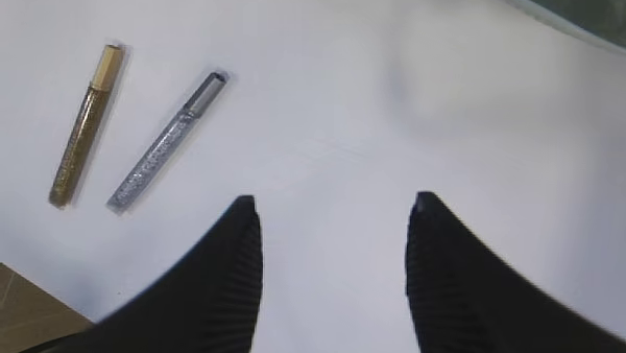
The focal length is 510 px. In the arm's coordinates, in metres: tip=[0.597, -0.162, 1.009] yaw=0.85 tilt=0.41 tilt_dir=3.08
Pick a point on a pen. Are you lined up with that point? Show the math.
Pen: pixel (182, 124)
Where the gripper would land: (410, 105)
Gap right in the picture ≈ -0.158 m
Gap up in the picture ≈ -0.017 m
Picture right, in the arm's axes = (cos(yaw), sin(yaw)) = (cos(0.85), sin(0.85)) = (0.660, 0.751)
Picture up, in the arm's axes = (-sin(yaw), cos(yaw)) = (-0.751, 0.660)
Move = gap right · picture right + gap up · picture up = -0.158 · (0.660, 0.751) + (-0.017) · (-0.751, 0.660) = (-0.092, -0.130) m
Goal = tip + move = (0.597, -0.162) + (-0.092, -0.130) = (0.505, -0.292) m
Distance to move = √((-0.092)² + (-0.130)²) = 0.159 m
Lined up (within 0.02 m)? 0.159 ≥ 0.02, so no
